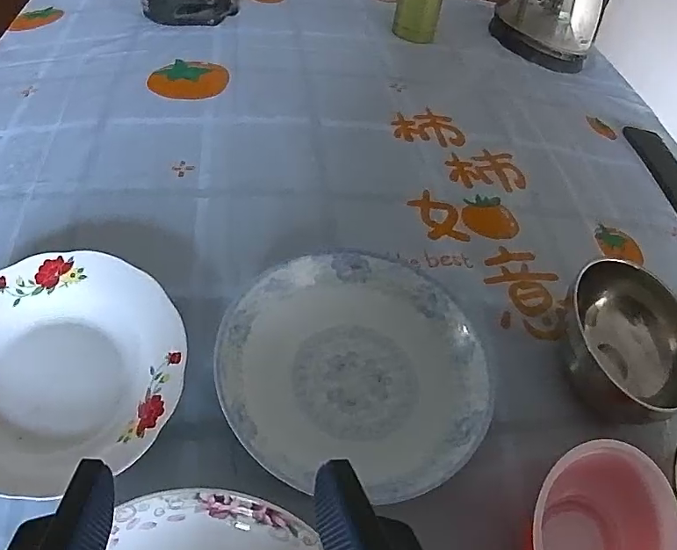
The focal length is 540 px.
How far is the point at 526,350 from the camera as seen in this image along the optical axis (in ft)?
1.282

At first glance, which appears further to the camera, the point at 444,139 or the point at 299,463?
the point at 444,139

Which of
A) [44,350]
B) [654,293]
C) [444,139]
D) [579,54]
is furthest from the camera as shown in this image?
[579,54]

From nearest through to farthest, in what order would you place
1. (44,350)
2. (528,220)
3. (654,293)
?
(44,350), (654,293), (528,220)

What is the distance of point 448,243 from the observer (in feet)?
1.466

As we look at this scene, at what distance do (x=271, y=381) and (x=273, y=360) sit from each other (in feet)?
0.049

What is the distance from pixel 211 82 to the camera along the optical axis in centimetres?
55.5

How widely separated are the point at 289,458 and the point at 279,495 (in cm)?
2.4

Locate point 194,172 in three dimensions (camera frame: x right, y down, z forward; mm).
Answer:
(-123, -91, 456)

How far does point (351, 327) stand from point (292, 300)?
45 millimetres

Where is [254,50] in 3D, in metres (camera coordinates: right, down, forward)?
(-0.090, -0.274, 0.612)

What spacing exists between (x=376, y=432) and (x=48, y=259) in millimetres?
252

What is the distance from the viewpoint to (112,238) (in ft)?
1.298

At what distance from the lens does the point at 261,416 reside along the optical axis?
1.024 ft

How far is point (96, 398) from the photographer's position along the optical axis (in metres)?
0.309

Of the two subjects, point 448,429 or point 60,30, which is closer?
point 448,429

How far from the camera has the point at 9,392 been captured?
0.298m

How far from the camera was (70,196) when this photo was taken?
41.9 cm

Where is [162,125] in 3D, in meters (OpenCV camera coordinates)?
(-0.165, -0.150, 0.494)

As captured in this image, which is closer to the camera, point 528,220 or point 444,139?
point 528,220

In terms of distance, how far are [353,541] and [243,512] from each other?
198 mm

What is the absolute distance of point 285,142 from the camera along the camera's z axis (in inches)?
19.64

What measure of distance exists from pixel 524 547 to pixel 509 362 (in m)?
0.134
